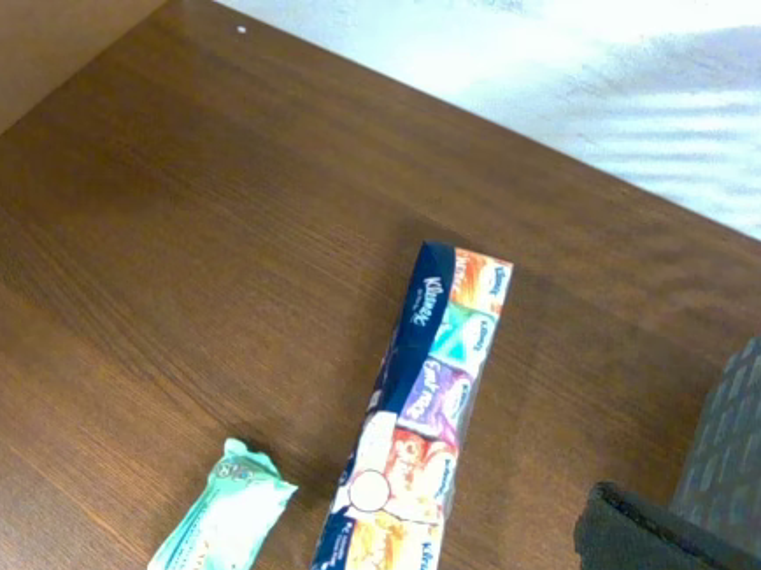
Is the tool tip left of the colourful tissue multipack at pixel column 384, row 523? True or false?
True.
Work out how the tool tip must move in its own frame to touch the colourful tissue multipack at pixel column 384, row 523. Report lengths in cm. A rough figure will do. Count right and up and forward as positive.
(5, -20, 19)
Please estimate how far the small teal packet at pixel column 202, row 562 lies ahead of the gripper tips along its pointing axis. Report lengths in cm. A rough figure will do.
18
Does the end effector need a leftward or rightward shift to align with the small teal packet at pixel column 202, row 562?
left
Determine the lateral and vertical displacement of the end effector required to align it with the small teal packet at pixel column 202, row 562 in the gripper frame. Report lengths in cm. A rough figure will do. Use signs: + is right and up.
(-6, -23)
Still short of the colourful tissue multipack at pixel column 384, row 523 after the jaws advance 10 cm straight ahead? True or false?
True.
